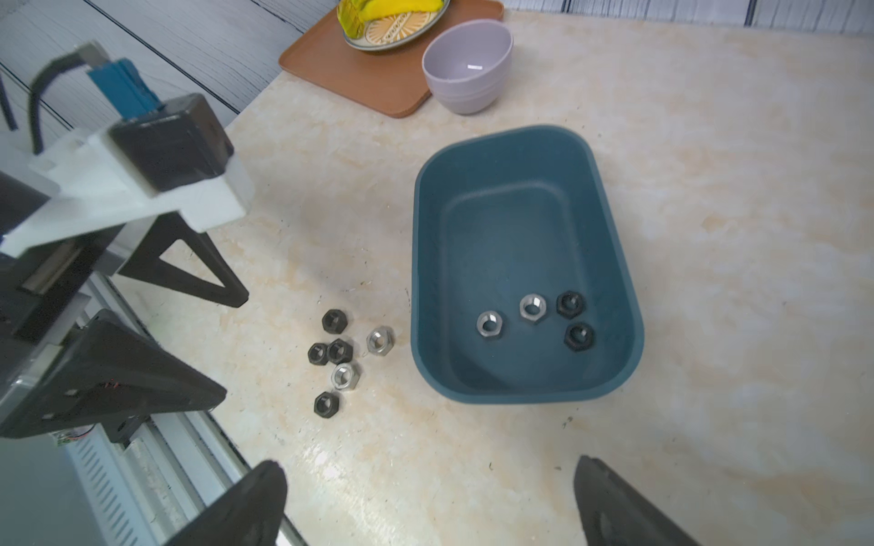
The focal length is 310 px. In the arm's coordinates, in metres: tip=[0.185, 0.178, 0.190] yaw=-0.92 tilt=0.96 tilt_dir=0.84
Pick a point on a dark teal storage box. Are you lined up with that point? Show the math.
Dark teal storage box: pixel (511, 227)
Where the gripper would land if lowered straight down: (488, 462)
Offset right in the image ≈ 0.040 m
Offset up in the image ≈ 0.209 m
Image right, in the arm's axes = (cos(yaw), sin(yaw)) = (cos(-0.92), sin(-0.92)) = (0.606, -0.796)
Image up, in the arm's axes = (-sin(yaw), cos(yaw)) = (0.796, 0.606)
Move = offset right × image right + offset up × image up = 0.040 × (0.606, -0.796) + 0.209 × (0.796, 0.606) = (0.191, 0.095) m
Target = tip + move = (0.185, 0.178) + (0.191, 0.095) = (0.376, 0.273) m
Distance to move = √(0.191² + 0.095²) = 0.213 m
Lined up (within 0.02 m)? 0.213 ≥ 0.02, so no
